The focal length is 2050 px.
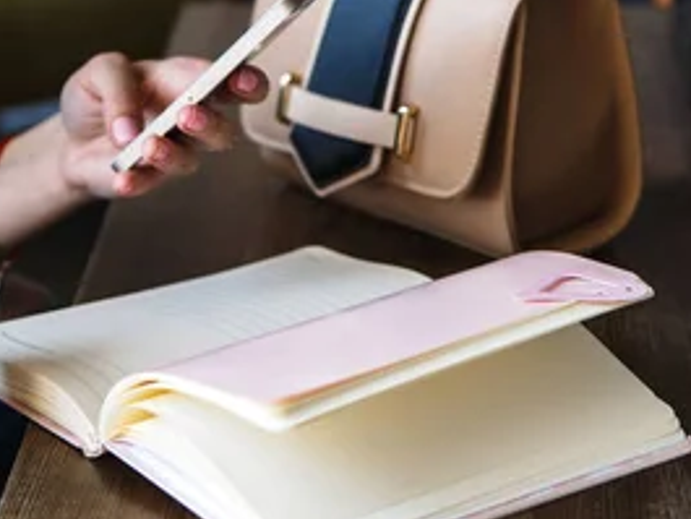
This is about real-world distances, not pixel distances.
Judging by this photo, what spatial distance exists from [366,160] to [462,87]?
0.08 meters

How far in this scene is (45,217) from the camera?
117 cm

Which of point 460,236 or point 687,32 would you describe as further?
point 687,32

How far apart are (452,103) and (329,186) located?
0.36 ft

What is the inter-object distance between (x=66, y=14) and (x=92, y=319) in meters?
2.02

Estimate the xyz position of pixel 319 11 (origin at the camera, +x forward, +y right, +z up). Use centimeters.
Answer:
(117, -1, 14)

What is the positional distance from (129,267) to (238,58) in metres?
0.23

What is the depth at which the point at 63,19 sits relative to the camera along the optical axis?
9.58 ft

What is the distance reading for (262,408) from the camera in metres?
0.74

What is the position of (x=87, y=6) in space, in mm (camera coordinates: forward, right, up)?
(2949, -369, 362)

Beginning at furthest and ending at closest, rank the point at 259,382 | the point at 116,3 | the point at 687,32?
the point at 116,3
the point at 687,32
the point at 259,382

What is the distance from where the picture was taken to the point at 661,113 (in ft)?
4.74

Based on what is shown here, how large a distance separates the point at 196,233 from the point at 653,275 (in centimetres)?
27

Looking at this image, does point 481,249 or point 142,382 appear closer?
point 142,382

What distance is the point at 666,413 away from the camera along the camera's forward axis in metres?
0.86

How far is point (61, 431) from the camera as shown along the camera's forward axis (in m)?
0.87

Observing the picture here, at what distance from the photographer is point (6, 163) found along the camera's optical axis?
1.20 metres

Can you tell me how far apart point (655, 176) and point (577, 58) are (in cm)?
21

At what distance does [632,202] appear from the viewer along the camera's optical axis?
1145 mm

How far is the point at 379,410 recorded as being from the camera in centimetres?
83

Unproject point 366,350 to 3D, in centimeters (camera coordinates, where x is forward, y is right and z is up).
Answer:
(79, 1, -4)

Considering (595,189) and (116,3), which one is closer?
(595,189)

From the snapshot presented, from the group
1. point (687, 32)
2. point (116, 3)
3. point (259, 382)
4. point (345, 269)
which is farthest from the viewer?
point (116, 3)
